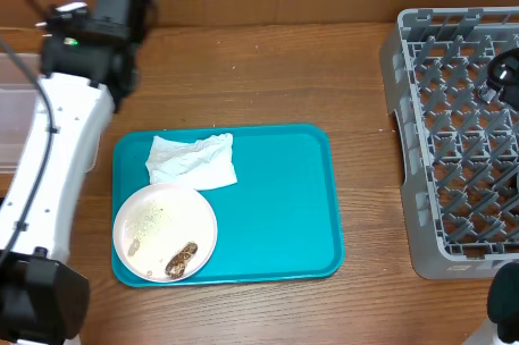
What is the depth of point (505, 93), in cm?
60.8
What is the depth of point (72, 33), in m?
0.518
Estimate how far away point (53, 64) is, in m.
0.504
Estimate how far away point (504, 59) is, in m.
0.632
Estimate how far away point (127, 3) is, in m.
0.576
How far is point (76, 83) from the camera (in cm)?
49.7
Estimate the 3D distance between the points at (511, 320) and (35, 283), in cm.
43.6
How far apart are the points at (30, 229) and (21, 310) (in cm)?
8.9
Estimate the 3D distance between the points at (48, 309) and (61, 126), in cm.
16.8
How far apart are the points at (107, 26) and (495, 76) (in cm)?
46.5
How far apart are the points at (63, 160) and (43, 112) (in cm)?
5.4
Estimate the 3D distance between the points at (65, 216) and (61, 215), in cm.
0.9
